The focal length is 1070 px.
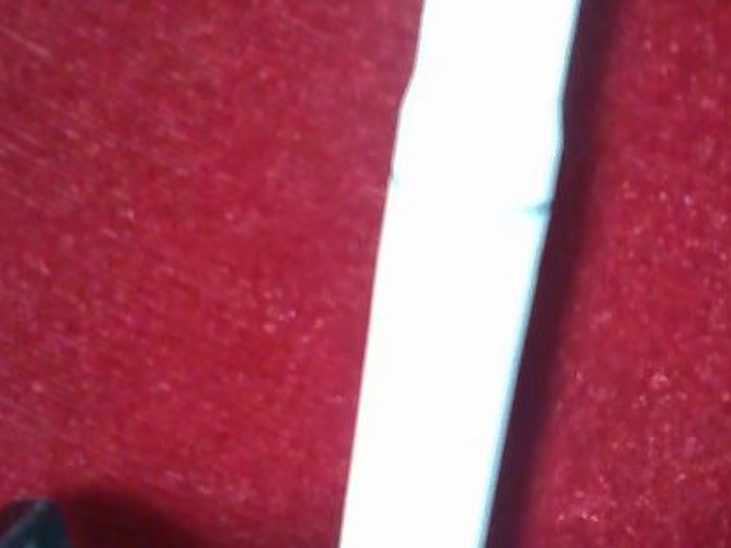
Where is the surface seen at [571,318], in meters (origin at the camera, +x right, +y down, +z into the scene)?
(0.023, 0.005, 0.119)

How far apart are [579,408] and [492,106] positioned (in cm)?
3.9

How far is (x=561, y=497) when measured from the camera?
0.411 feet

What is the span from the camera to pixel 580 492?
12.5 centimetres

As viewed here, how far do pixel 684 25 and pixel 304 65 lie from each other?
3.9 cm

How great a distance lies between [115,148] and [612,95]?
0.173ft

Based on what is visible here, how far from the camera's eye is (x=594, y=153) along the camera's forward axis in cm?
11.3

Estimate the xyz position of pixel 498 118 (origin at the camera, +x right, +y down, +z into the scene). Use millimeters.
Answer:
(13, -15, 103)

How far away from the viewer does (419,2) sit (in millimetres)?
111

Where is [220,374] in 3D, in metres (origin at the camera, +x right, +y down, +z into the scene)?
(-0.016, 0.012, 0.124)

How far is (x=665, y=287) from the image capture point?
117 millimetres

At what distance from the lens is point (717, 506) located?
124 millimetres

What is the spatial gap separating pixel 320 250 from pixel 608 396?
0.037m

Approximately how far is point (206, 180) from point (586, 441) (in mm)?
52

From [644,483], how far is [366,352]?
0.120ft

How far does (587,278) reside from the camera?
11.7 centimetres

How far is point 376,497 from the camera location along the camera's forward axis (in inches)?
4.56

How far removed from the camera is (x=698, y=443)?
0.401 feet

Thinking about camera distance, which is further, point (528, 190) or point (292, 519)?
point (292, 519)

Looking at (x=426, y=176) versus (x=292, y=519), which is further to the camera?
(x=292, y=519)
